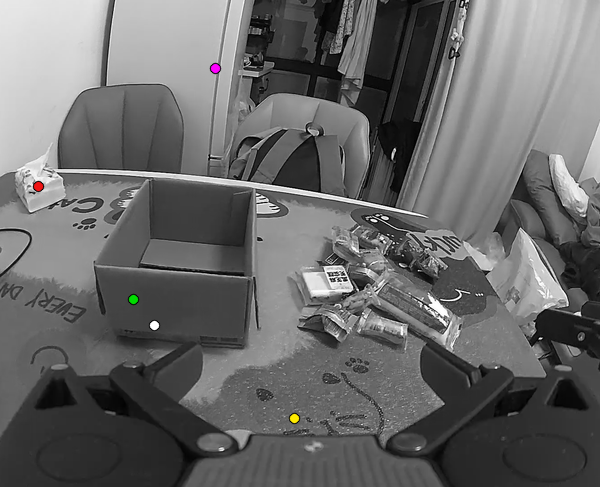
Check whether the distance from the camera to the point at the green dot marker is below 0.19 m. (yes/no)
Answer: No.
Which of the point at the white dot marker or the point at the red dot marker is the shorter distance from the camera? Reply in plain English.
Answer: Of the point at the white dot marker and the point at the red dot marker, the lower depth value goes to the point at the white dot marker.
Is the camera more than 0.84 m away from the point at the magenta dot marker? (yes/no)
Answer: Yes.
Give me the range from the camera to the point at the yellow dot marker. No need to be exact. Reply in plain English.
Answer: Relative to the camera, the point at the yellow dot marker sits at a depth of 0.28 m.
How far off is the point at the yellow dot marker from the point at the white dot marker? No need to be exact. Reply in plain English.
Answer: Measured in 3D, the distance from the point at the white dot marker to the point at the yellow dot marker is 0.16 m.
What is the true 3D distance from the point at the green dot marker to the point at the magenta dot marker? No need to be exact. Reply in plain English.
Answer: The distance of the point at the green dot marker from the point at the magenta dot marker is about 1.09 m.
